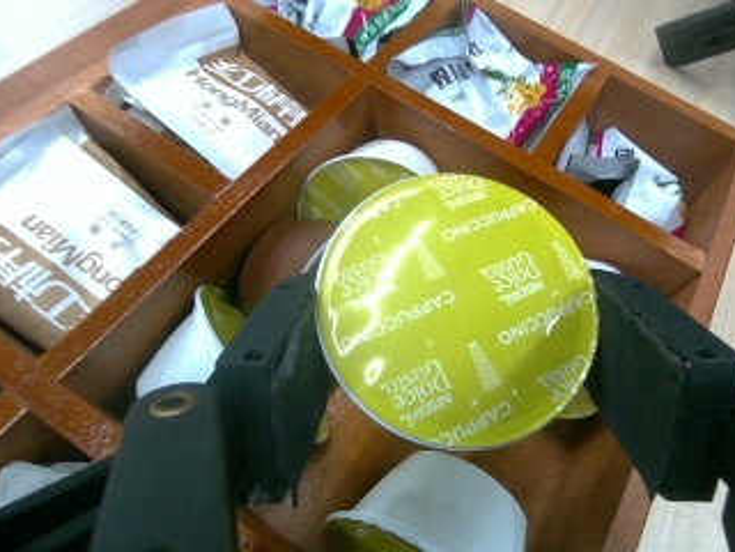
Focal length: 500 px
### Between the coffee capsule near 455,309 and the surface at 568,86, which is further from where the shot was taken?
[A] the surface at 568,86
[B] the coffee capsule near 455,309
[A]

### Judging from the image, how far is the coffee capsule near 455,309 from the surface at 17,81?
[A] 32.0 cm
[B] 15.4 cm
[B]

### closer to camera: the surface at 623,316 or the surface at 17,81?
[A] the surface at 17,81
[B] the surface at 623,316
[B]

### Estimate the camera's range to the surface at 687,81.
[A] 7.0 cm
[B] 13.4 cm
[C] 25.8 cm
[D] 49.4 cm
[C]

